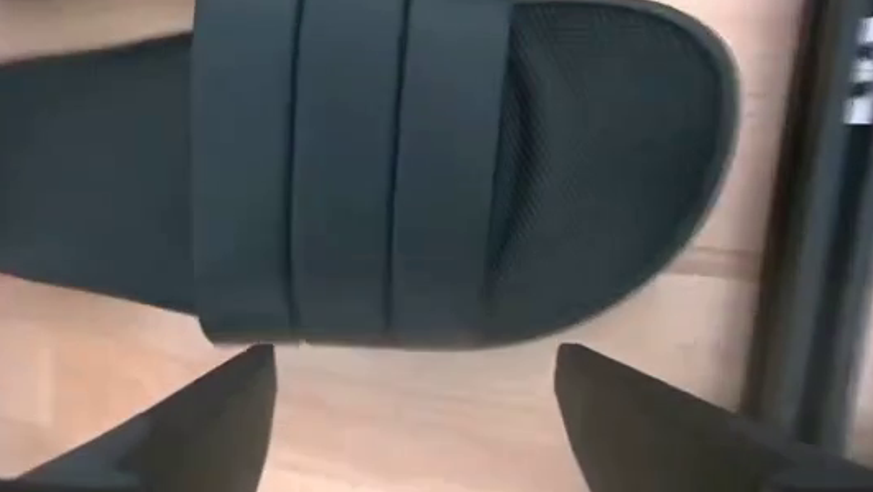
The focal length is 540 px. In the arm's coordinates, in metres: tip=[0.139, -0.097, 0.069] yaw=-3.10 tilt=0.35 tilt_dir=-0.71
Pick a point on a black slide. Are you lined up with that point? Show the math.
Black slide: at (401, 165)
Going straight down, the gripper lands at: (453, 318)
Offset right in the image ≈ -0.012 m
Offset up in the image ≈ 0.042 m
Image right, in the arm's axes = (cos(yaw), sin(yaw)) = (cos(-3.10), sin(-3.10)) = (-0.999, -0.042)
Image up, in the arm's axes = (-sin(yaw), cos(yaw)) = (0.042, -0.999)
Move = offset right × image right + offset up × image up = -0.012 × (-0.999, -0.042) + 0.042 × (0.042, -0.999) = (0.014, -0.041) m
Target = tip + move = (0.139, -0.097) + (0.014, -0.041) = (0.153, -0.138) m
Length of the move = √(0.014² + (-0.041)²) = 0.043 m
Lined up (within 0.02 m)? 0.043 ≥ 0.02, so no
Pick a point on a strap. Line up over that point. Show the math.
Strap: at (461, 12)
Going straight down, the gripper lands at: (453, 318)
Offset right in the image ≈ 0.001 m
Offset up in the image ≈ 0.080 m
Image right, in the arm's axes = (cos(yaw), sin(yaw)) = (cos(-3.10), sin(-3.10)) = (-0.999, -0.042)
Image up, in the arm's axes = (-sin(yaw), cos(yaw)) = (0.042, -0.999)
Move = offset right × image right + offset up × image up = 0.001 × (-0.999, -0.042) + 0.080 × (0.042, -0.999) = (0.002, -0.080) m
Target = tip + move = (0.139, -0.097) + (0.002, -0.080) = (0.141, -0.177) m
Length of the move = √(0.002² + (-0.080)²) = 0.080 m
Lined up already (within 0.02 m)? 0.080 ≥ 0.02, so no
